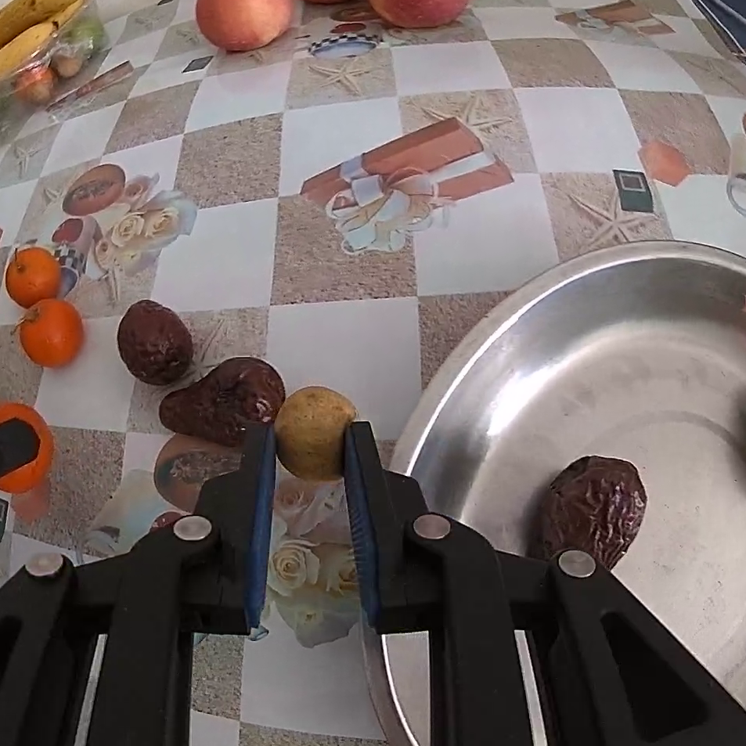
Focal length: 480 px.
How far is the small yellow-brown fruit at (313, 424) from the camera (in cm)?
13.6
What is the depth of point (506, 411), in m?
0.17
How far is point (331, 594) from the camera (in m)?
0.16
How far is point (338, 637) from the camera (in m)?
0.15
